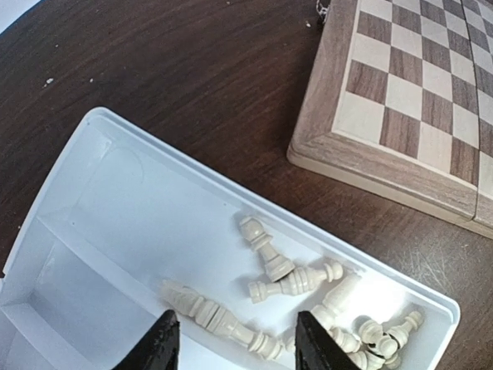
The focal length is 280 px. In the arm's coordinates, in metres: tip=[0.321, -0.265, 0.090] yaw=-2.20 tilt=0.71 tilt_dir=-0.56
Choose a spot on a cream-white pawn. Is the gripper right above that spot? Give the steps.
Cream-white pawn: pixel (278, 266)
Going straight down, the gripper lands at: (244, 297)
Error right in the picture: about 0.020 m
Error up in the picture: about 0.021 m
Picture right, in the arm's axes = (cos(yaw), sin(yaw)) = (cos(-2.20), sin(-2.20)) = (-0.589, -0.808)
Picture up, in the arm's axes = (-sin(yaw), cos(yaw)) = (0.808, -0.589)
Move = error right * picture right + error up * picture up = 0.020 * (-0.589, -0.808) + 0.021 * (0.808, -0.589) = (0.005, -0.029) m
Goal = tip + move = (0.321, -0.265) + (0.005, -0.029) = (0.326, -0.294) m
Distance to move = sqrt(0.005^2 + (-0.029)^2) = 0.029 m
Lined up (within 0.02 m)? 0.029 >= 0.02, so no
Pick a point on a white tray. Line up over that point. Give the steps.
White tray: pixel (129, 215)
Going straight down, the gripper lands at: (244, 297)
Error right in the picture: about -0.080 m
Error up in the picture: about 0.052 m
Picture right, in the arm's axes = (cos(yaw), sin(yaw)) = (cos(-2.20), sin(-2.20)) = (-0.589, -0.808)
Picture up, in the arm's axes = (-sin(yaw), cos(yaw)) = (0.808, -0.589)
Move = error right * picture right + error up * picture up = -0.080 * (-0.589, -0.808) + 0.052 * (0.808, -0.589) = (0.089, 0.034) m
Goal = tip + move = (0.321, -0.265) + (0.089, 0.034) = (0.410, -0.231) m
Distance to move = sqrt(0.089^2 + 0.034^2) = 0.095 m
Lined up to begin with (within 0.02 m)? 0.095 >= 0.02, so no
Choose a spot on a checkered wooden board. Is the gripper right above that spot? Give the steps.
Checkered wooden board: pixel (412, 107)
Going straight down, the gripper lands at: (244, 297)
Error right in the picture: about 0.121 m
Error up in the picture: about 0.123 m
Picture right, in the arm's axes = (cos(yaw), sin(yaw)) = (cos(-2.20), sin(-2.20)) = (-0.589, -0.808)
Picture up, in the arm's axes = (-sin(yaw), cos(yaw)) = (0.808, -0.589)
Move = error right * picture right + error up * picture up = 0.121 * (-0.589, -0.808) + 0.123 * (0.808, -0.589) = (0.028, -0.170) m
Goal = tip + move = (0.321, -0.265) + (0.028, -0.170) = (0.349, -0.435) m
Distance to move = sqrt(0.028^2 + (-0.170)^2) = 0.172 m
Lined up (within 0.02 m)? 0.172 >= 0.02, so no
